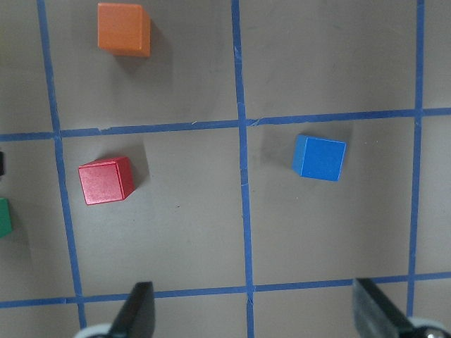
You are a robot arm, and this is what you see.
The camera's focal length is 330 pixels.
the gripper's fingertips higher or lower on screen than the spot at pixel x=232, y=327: Higher.
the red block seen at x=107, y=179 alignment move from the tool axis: 0.155 metres to the left, then 0.020 metres up.
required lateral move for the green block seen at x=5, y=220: Left.
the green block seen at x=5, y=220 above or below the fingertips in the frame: Above.
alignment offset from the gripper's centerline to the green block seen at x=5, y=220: 0.308 metres to the left, then 0.041 metres down.
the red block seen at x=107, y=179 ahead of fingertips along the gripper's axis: 0.234 metres.
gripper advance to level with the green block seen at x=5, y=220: 0.271 metres.
